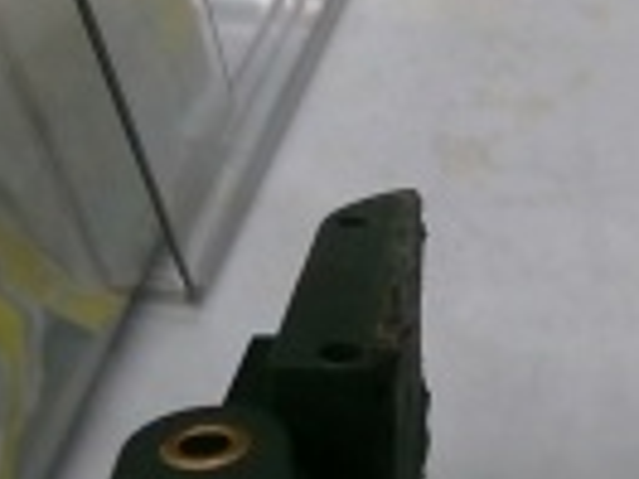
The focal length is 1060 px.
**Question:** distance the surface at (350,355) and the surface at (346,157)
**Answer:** 129 mm

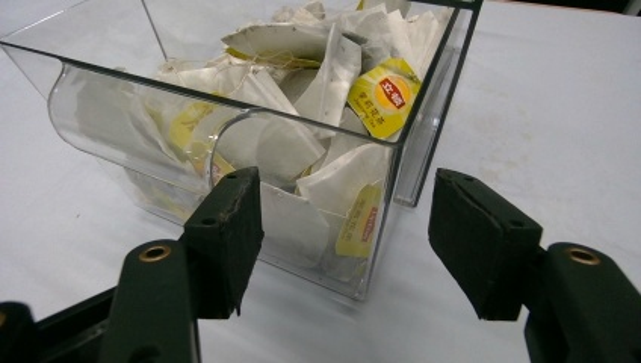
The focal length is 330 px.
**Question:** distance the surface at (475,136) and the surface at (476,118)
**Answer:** 21 mm

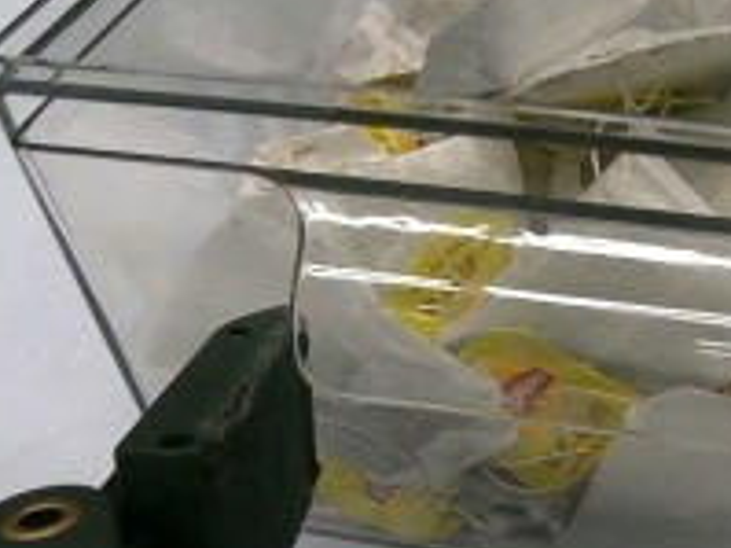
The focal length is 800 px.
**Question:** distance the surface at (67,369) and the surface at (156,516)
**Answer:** 162 mm

